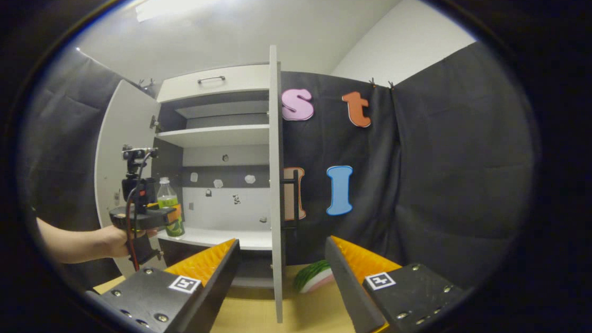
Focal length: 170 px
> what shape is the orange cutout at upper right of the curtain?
a lowercase letter t
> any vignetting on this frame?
yes, dark rounded corners
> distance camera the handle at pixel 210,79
526 mm
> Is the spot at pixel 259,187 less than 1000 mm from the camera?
Yes
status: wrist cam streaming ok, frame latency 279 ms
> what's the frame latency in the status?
279 ms
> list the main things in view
cabinet, bottle, wall letters, dark curtains, a forearm, gripper jaws
